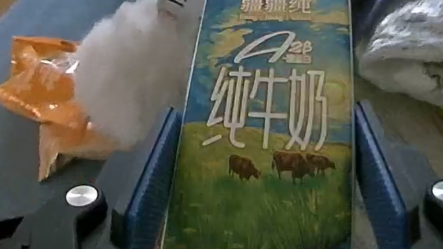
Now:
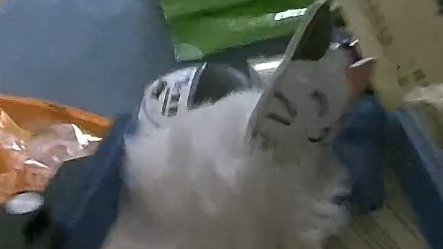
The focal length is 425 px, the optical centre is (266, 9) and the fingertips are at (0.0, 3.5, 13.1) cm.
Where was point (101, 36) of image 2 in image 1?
[88, 8]
